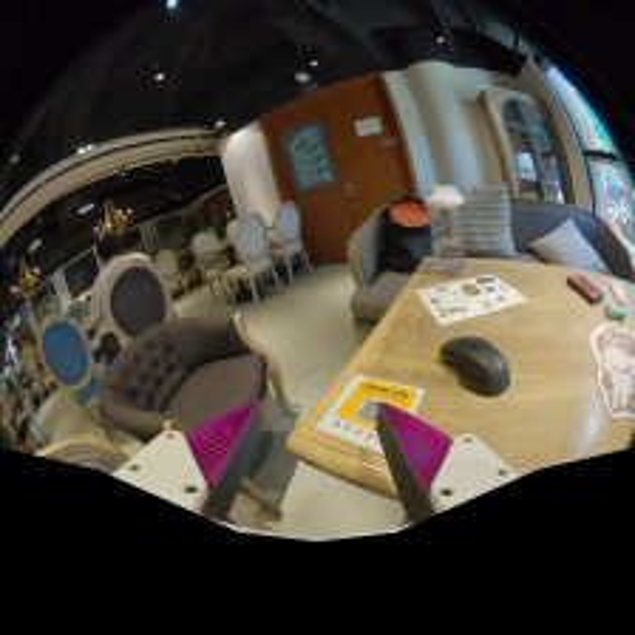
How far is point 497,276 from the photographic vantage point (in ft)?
1.598

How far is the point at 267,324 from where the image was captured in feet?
7.973

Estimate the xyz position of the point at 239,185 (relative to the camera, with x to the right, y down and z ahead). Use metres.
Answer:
(-1.221, -2.036, 3.343)

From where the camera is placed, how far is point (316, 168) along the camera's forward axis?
9.402ft

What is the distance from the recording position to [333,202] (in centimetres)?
304.5

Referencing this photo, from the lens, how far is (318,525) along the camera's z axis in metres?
0.756

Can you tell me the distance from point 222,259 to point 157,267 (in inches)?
87.34

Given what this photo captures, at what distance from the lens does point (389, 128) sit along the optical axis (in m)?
2.149

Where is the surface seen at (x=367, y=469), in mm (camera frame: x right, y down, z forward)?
(52, 161, 222)

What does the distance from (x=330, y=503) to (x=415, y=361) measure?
911mm

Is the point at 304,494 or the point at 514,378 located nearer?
the point at 514,378

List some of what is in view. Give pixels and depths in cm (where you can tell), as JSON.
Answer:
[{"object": "clear bottle", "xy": [446, 222]}, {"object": "printed sheet", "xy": [471, 293], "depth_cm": 45.9}, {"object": "yellow-printed card", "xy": [367, 406], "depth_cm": 29.6}, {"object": "mouse", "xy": [477, 364], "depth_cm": 25.4}, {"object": "desk", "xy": [540, 412]}]

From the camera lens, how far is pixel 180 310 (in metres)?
3.806

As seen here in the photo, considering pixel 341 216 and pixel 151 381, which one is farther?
pixel 341 216

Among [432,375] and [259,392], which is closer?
[432,375]

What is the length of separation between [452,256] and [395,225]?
0.788 m

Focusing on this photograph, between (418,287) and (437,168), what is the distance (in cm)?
245.7

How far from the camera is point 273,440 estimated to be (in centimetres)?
124.9
